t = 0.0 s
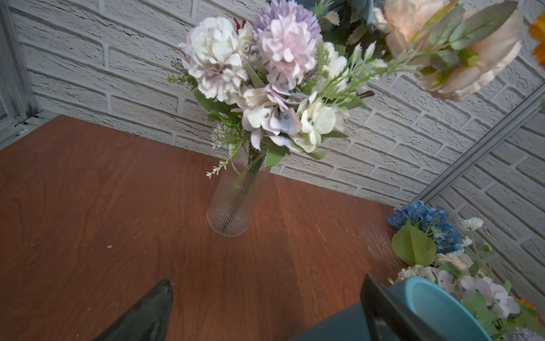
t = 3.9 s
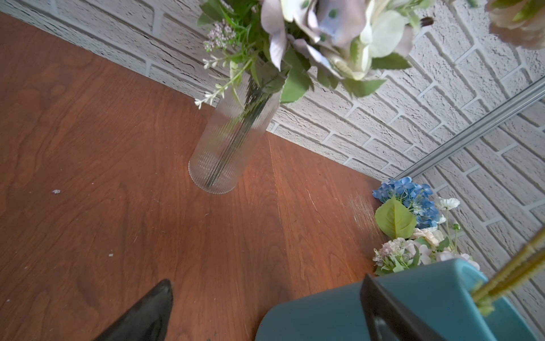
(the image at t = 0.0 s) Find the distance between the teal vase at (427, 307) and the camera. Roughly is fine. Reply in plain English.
Depth: 6 inches.

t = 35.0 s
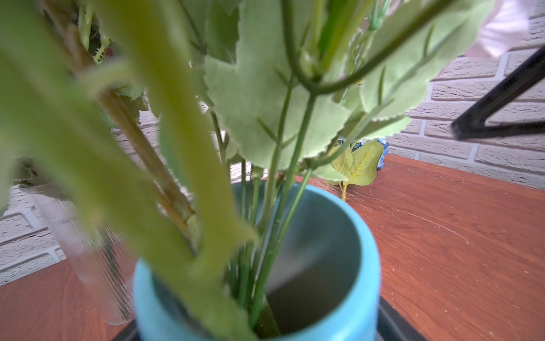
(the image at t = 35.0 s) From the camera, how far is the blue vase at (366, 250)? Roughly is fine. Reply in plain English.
Estimated at 3 inches.

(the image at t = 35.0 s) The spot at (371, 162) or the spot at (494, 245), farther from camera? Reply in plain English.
the spot at (371, 162)

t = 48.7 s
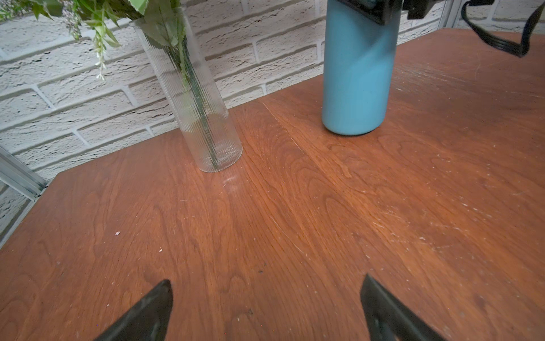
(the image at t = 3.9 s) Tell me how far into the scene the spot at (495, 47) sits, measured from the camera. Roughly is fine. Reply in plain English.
I'd say 18 inches.

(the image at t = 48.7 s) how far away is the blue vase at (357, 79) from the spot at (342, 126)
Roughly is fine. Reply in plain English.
I'd say 3 inches.

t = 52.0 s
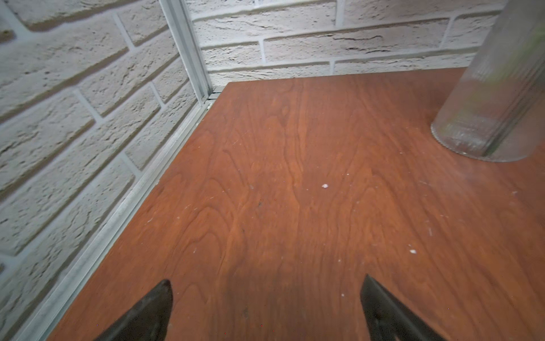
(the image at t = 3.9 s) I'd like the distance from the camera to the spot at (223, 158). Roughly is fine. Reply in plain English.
Approximately 11 inches.

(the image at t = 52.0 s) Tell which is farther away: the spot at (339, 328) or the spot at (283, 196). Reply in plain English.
The spot at (283, 196) is further.

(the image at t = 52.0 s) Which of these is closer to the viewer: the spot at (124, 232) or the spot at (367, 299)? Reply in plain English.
Closer: the spot at (367, 299)

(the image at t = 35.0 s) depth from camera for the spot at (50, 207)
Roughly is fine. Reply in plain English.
Its depth is about 8 inches.

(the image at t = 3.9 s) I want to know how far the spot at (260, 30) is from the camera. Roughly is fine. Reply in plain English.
Somewhere near 5 inches.

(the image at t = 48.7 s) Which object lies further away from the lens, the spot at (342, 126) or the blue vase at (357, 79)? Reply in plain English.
the spot at (342, 126)

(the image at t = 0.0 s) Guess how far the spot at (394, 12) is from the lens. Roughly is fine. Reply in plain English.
About 7 inches.

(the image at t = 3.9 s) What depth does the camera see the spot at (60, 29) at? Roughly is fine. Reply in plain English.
Somewhere near 13 inches.

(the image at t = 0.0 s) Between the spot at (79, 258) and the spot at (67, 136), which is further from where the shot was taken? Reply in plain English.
The spot at (67, 136) is further away.

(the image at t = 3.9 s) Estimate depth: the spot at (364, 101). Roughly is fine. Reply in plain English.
Somewhere near 20 inches.

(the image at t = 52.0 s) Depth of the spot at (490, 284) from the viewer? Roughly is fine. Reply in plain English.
The camera is 5 inches from the spot at (490, 284).

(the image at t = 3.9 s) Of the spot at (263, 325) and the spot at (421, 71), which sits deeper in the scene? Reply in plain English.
The spot at (421, 71) is more distant.

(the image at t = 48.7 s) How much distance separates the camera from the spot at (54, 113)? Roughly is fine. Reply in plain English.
Close to 16 inches.

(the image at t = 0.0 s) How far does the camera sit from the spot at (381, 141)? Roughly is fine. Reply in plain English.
Around 23 inches.

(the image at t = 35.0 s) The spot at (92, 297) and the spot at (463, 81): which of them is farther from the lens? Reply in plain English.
The spot at (463, 81) sits farther back.

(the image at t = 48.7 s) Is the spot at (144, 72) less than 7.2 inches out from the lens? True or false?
false

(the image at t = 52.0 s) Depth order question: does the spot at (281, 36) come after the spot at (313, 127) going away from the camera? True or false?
true

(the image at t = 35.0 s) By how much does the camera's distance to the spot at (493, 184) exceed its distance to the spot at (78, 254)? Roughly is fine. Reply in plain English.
I'd say 8 inches.

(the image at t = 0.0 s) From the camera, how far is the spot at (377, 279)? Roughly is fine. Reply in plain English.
The depth is 17 inches.

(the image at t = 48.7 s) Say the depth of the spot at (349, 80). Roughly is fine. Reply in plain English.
I'd say 10 inches.

